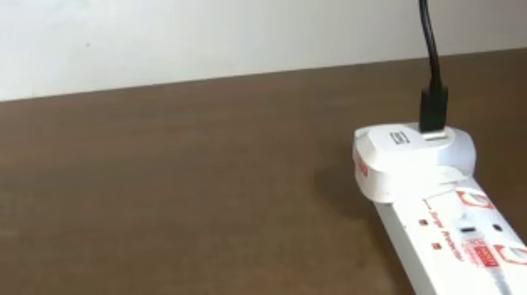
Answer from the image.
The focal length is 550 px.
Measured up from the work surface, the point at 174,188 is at 0.000 meters.
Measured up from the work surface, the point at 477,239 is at 0.027 meters.
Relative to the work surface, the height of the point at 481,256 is 0.027 meters.
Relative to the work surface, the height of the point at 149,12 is 0.077 meters.
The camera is 0.235 meters above the work surface.
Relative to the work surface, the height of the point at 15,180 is 0.000 meters.
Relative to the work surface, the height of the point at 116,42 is 0.051 meters.
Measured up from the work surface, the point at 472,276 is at 0.026 meters.
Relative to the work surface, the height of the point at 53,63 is 0.036 meters.
